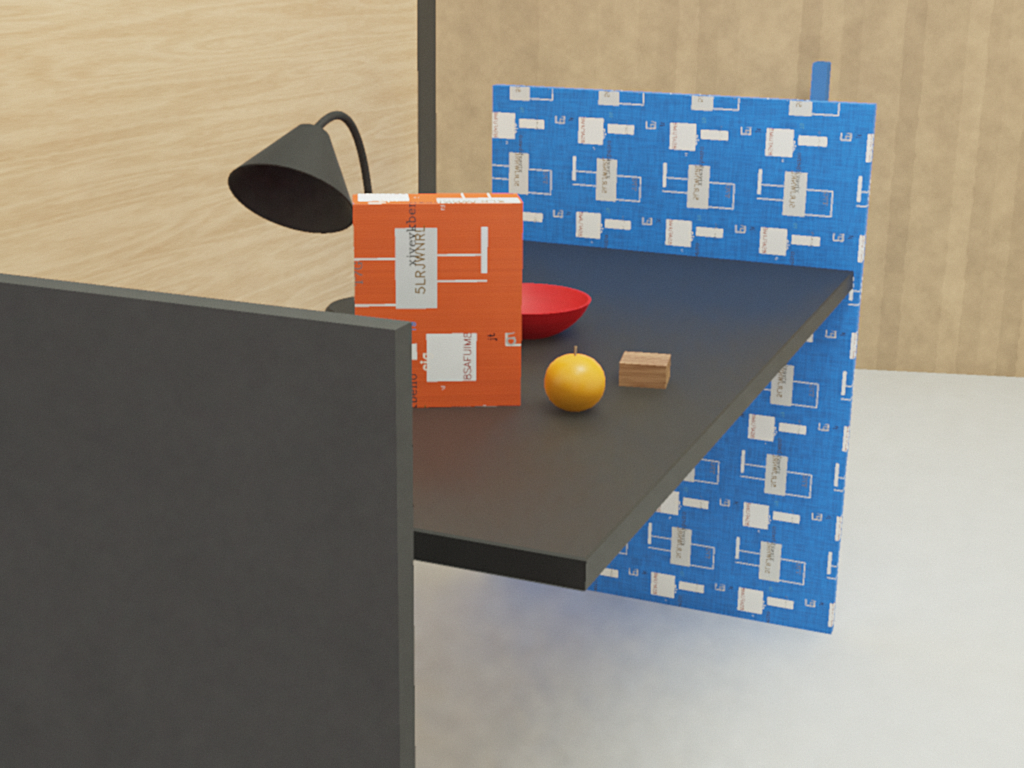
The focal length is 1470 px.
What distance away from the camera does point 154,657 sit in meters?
0.922

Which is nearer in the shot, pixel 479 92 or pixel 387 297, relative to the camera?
pixel 387 297

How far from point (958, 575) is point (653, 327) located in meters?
1.060

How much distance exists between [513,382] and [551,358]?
0.196 m

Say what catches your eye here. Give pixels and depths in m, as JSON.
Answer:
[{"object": "block", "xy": [644, 370], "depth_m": 1.637}]

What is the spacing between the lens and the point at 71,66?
1661 millimetres

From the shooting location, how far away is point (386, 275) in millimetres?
1516

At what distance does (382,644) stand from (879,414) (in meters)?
2.869

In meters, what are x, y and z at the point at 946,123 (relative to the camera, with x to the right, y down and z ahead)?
(1.097, -0.658, 3.716)

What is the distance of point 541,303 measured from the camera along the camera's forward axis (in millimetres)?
1923

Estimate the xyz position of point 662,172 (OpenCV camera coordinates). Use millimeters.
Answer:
(237, -333, 2320)

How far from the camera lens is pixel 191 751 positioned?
930 mm

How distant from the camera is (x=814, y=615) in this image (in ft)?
7.933

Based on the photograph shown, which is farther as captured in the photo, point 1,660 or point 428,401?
point 428,401

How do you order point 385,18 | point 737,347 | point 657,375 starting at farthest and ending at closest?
point 385,18
point 737,347
point 657,375

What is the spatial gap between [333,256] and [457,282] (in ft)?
2.569

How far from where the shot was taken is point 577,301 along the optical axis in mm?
1890

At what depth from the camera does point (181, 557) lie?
89.2cm
